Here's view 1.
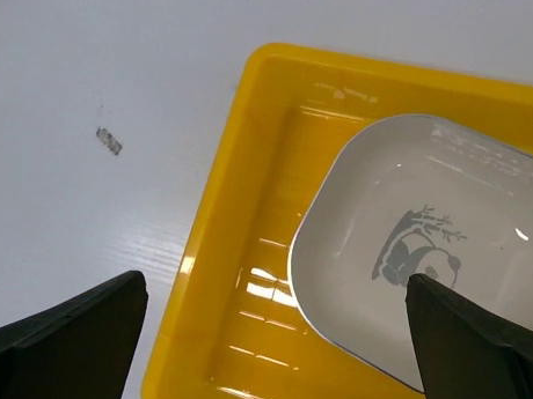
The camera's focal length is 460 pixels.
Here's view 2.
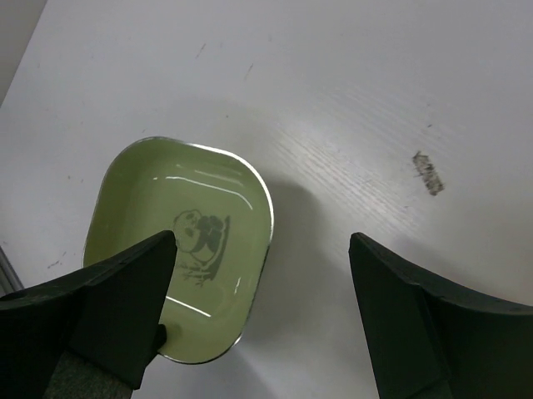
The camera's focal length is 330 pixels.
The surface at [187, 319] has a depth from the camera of 0.248 m.
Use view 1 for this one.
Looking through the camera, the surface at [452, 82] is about 0.265 m away.
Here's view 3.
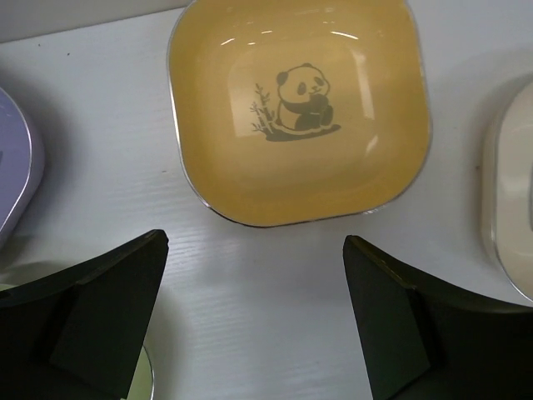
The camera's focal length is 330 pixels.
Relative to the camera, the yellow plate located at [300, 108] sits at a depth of 0.219 m.
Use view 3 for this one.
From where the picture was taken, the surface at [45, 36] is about 0.223 m away.
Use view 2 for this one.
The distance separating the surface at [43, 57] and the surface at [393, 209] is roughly 0.501 m.
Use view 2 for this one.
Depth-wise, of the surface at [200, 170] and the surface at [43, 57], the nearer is the surface at [200, 170].
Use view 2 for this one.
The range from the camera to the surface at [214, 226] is 0.256 m.
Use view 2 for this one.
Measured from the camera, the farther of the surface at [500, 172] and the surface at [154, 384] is the surface at [154, 384].
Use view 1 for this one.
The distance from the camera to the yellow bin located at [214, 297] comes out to 0.304 m.
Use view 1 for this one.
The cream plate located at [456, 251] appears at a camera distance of 0.280 m.
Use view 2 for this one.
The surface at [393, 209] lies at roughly 0.227 m from the camera.
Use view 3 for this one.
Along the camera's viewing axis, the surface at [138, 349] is 0.121 m out.
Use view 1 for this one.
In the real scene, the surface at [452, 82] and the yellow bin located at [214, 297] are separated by 0.201 m, point to point.
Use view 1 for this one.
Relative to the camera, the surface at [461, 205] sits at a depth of 0.283 m.
